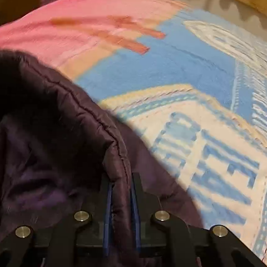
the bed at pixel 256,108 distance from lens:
0.313 m
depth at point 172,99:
0.277 m
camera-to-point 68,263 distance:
0.048 m
